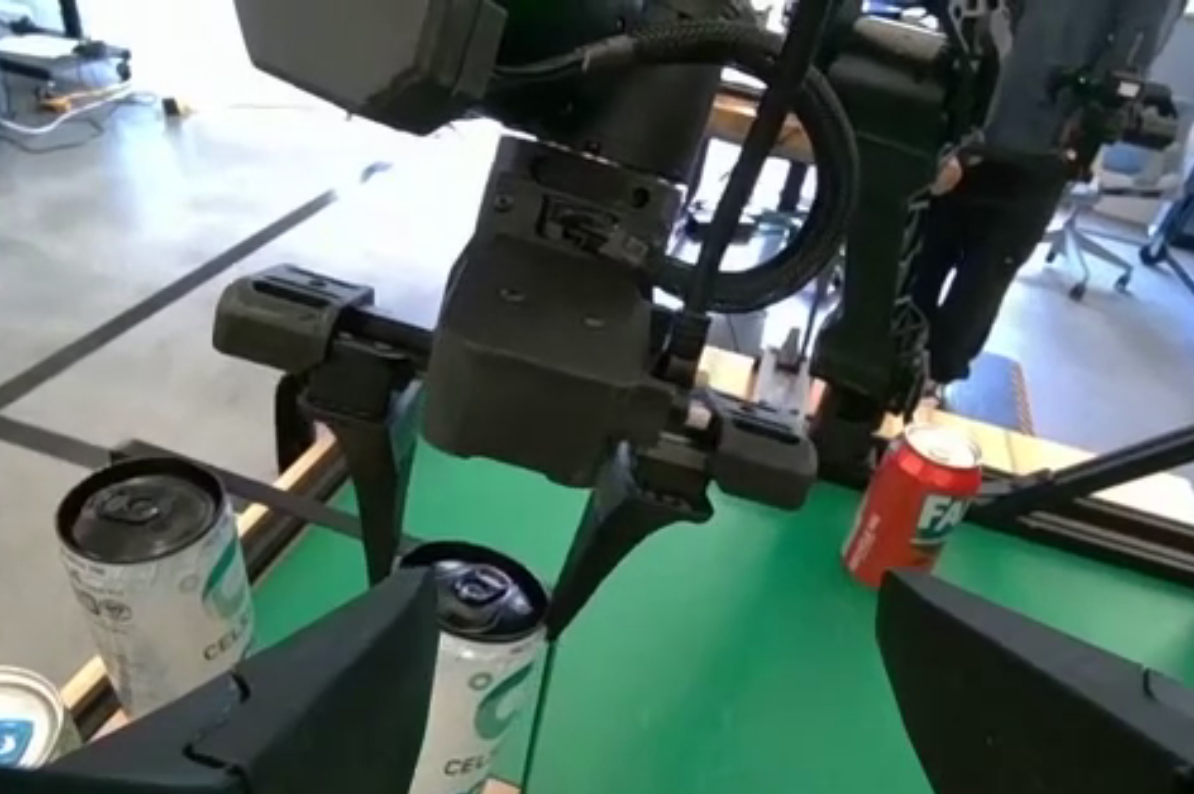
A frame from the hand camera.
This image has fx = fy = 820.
Q: If crop_x is updated from the red can at pixel (927, 479)'s center x to the slim can at pixel (489, 592)'s center x, does the crop move toward the left or right?
A: Left.
Q: If the slim can at pixel (489, 592) is handed over to where the red can at pixel (927, 479) sits, which way does it travel in the image, left or right?
A: Right.
Q: With +z pointing forward from the camera, does the red can at pixel (927, 479) have the greater z coordinate compared with the slim can at pixel (489, 592)?
A: Yes.
